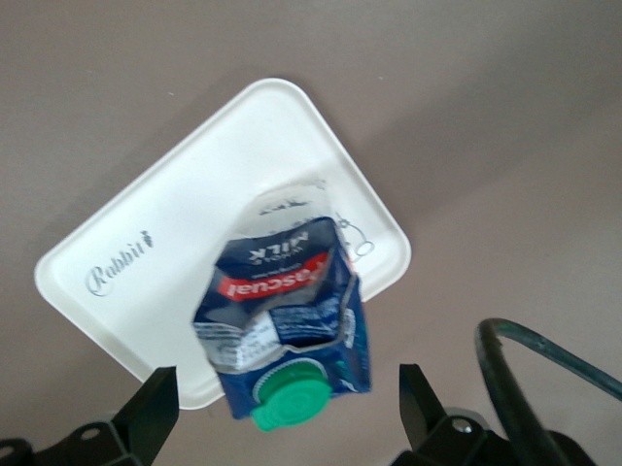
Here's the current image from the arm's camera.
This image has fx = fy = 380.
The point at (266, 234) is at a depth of 23.3 centimeters.
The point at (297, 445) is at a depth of 44.4 centimeters.
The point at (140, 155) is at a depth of 32.2 centimeters.
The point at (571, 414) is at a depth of 45.0 centimeters.
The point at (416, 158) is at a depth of 33.5 centimeters.
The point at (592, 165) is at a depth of 34.5 centimeters.
